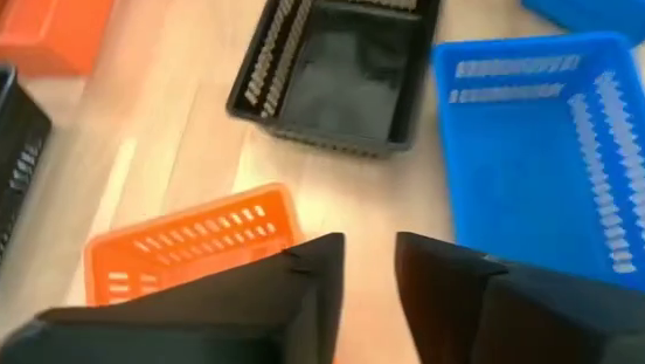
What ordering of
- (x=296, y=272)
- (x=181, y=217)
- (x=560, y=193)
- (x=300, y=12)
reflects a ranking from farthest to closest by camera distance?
(x=300, y=12), (x=560, y=193), (x=181, y=217), (x=296, y=272)

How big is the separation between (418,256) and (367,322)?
0.16 meters

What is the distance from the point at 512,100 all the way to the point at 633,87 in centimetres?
7.2

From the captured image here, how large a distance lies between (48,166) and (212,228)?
156 millimetres

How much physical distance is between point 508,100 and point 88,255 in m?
0.28

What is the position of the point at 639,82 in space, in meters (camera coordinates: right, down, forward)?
(0.171, -0.053, 0.196)

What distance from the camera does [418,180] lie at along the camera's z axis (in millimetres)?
250

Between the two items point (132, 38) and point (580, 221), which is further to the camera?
point (132, 38)

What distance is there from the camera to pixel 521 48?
21.6 cm

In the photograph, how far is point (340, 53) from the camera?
11.46 inches

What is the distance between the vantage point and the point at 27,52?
27.8 centimetres

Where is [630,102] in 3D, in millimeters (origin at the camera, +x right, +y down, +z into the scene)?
(171, -44, 202)

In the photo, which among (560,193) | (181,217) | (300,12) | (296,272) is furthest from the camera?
(300,12)

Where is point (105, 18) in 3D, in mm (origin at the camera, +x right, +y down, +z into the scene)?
(-181, -137, 322)

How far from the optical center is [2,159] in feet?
0.83

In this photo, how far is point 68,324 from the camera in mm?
37

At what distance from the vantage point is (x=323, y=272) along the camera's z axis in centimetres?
7.0

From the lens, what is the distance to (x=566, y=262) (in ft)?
0.73

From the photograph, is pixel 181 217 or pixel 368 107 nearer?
pixel 181 217

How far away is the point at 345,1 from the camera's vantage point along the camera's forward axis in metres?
0.30

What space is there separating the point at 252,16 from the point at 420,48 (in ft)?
0.45

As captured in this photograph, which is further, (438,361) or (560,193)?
(560,193)

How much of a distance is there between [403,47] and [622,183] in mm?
170
